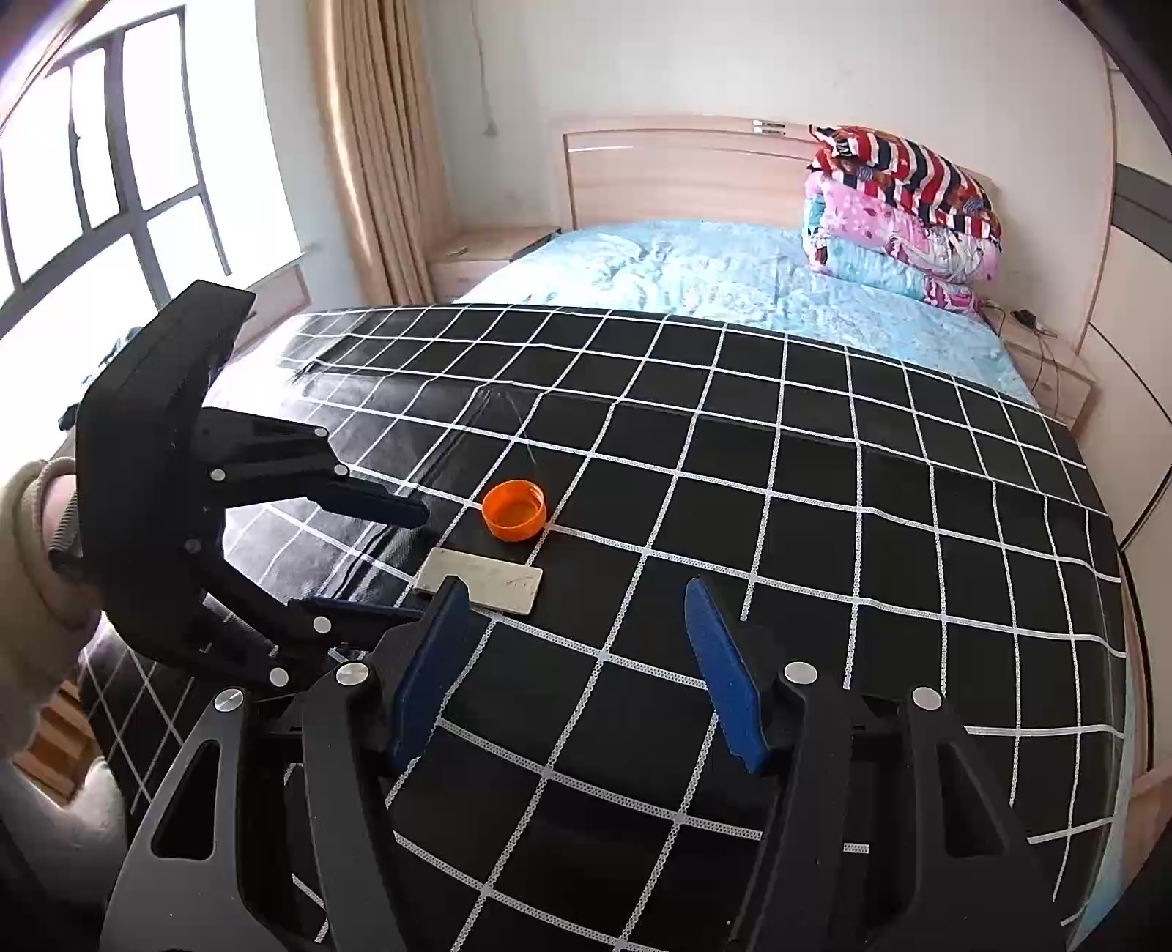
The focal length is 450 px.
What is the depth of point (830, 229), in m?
1.045
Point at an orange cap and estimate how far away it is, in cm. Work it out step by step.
Pixel: (514, 507)
Endpoints: (482, 516), (545, 505)
Size in pixels = √((545 − 482)² + (516 − 505)²) = 64 px
Real size ≈ 3.0 cm
Depth = focal length × real size ÷ size in pixels = 450 × 3.0 ÷ 64 = 21.1 cm
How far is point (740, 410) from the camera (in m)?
0.252
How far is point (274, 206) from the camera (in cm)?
117.8
